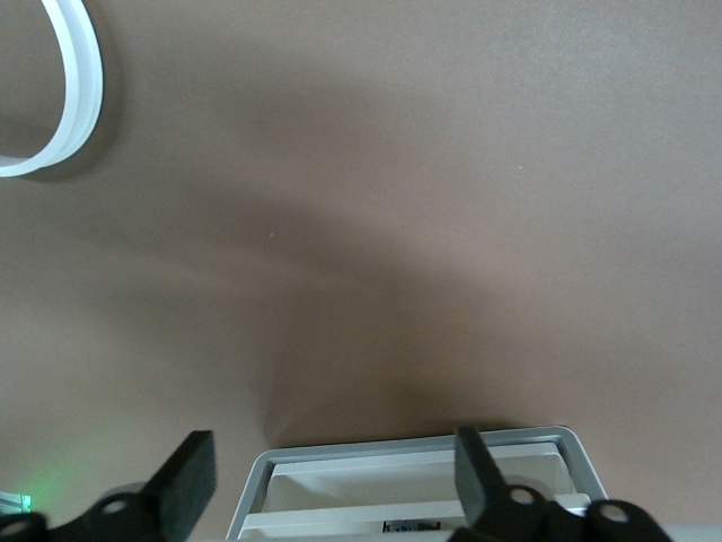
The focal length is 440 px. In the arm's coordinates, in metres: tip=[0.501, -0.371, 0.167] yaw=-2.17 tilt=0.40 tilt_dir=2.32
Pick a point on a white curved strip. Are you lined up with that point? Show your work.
White curved strip: pixel (73, 31)
Spot straight below the gripper: (370, 252)
Error right in the picture ≈ -0.174 m
Error up in the picture ≈ 0.144 m
Picture right, in the arm's axes = (cos(yaw), sin(yaw)) = (cos(-2.17), sin(-2.17)) = (-0.564, -0.826)
Picture up, in the arm's axes = (-sin(yaw), cos(yaw)) = (0.826, -0.564)
Move = error right * picture right + error up * picture up = -0.174 * (-0.564, -0.826) + 0.144 * (0.826, -0.564) = (0.217, 0.063) m
New position = tip + move = (0.501, -0.371) + (0.217, 0.063) = (0.718, -0.308) m
Distance to move = sqrt(0.217^2 + 0.063^2) = 0.226 m
Lined up (within 0.02 m)? 0.226 >= 0.02, so no
